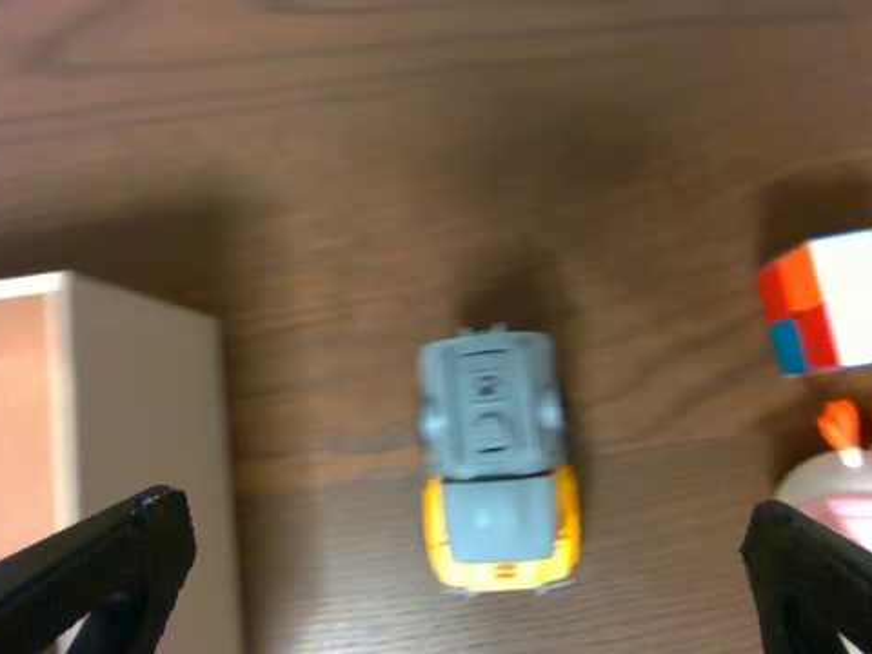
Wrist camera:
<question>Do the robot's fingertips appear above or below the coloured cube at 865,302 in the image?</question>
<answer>below</answer>
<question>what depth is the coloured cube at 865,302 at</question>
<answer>around 21.7 cm</answer>
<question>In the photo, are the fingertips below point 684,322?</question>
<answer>yes</answer>
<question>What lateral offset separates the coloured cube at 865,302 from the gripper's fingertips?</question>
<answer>14.9 cm right</answer>
